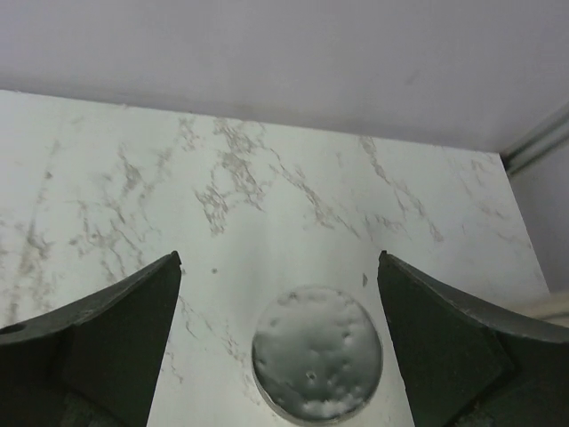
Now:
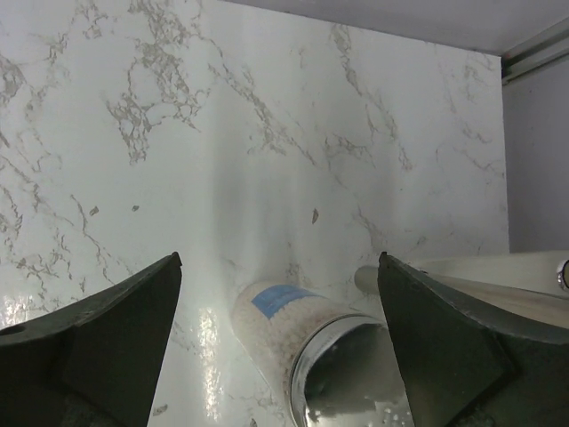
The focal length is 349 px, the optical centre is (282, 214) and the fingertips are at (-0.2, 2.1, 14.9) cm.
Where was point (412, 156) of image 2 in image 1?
[441, 230]
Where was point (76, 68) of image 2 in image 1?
[176, 169]
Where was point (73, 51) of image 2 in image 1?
[175, 159]
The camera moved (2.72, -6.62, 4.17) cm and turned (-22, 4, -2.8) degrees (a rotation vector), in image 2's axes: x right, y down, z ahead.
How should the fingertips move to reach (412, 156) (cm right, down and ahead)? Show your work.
In image 1: (441, 230)
Lens distortion: small
With the camera's turn undone = (441, 230) rotated by (22, -4, 2.8) degrees = (422, 101)
Shift in y = 101 - 156 = -55 px
Pixels from centre = 101 - 214 = -113 px
Depth = (focal length * move down - pixels from centre * move ahead) / shift = (349 * (-6.62) - (-113) * 4.17) / (-55) = (-2310.38 - (-471.21)) / (-55) = -1839.17 / (-55) = 33.4 cm
Right of the camera = (x - centre x) * depth / focal length = (412 - 282) * 33.4 / 349 = 12.4 cm
Down from the camera = (y - centre y) * depth / focal length = (156 - 214) * 33.4 / 349 = -5.6 cm
From the fingertips = (right, down, depth) - fingertips = (12.4, -5.6, 33.4) - (-0.2, 2.1, 14.9) = (12.6, -7.7, 18.5) cm
Between the fingers? no
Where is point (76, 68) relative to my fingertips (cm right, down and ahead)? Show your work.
In image 1: (176, 169)
Lens distortion: small
With the camera's turn undone = (176, 169) rotated by (22, -4, 2.8) degrees = (137, 7)
Shift in x = 137 - 76 = 61 px
Pixels from centre = 137 - 282 = -145 px
Depth = (focal length * move right - pixels from centre * move ahead) / shift = (349 * 2.72 - (-145) * 4.17) / 61 = (949.28 - (-604.65)) / 61 = 1553.93 / 61 = 25.5 cm
Right of the camera: about -15.4 cm
Down from the camera: about -10.8 cm
From the fingertips = (right, down, depth) - fingertips = (-15.4, -10.8, 25.5) - (-0.2, 2.1, 14.9) = (-15.2, -12.9, 10.6) cm
Between the fingers? no
